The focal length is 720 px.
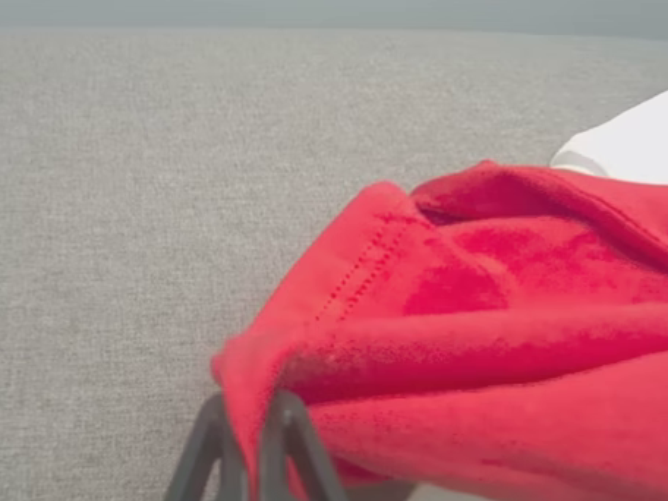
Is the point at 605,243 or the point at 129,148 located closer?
the point at 605,243

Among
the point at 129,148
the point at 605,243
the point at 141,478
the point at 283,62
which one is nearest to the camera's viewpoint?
the point at 141,478

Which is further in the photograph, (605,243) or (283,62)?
(283,62)

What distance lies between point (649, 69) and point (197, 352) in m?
0.325

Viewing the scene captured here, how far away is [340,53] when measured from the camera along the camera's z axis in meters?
0.395

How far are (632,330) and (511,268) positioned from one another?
69 mm

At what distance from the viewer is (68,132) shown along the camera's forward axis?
0.965ft

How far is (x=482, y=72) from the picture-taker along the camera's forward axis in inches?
15.38

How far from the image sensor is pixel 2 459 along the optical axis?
6.80 inches

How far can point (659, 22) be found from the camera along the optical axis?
2.609 feet

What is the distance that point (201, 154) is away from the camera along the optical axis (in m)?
0.292

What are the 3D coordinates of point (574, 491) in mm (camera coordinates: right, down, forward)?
(42, 42, 124)

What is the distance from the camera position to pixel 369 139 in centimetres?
31.6

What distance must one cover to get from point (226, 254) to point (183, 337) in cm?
4.1

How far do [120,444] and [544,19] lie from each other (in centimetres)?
70.0

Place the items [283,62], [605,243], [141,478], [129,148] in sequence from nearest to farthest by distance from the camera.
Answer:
[141,478] < [605,243] < [129,148] < [283,62]

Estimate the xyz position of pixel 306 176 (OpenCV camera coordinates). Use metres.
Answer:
(-0.011, -0.028, 0.288)

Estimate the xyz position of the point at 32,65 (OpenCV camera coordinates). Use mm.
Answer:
(-142, -87, 340)

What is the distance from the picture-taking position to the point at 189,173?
0.280 meters

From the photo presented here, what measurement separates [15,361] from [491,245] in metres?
0.143

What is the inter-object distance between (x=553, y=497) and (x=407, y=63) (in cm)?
30.2

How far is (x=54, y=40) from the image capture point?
1.194 ft
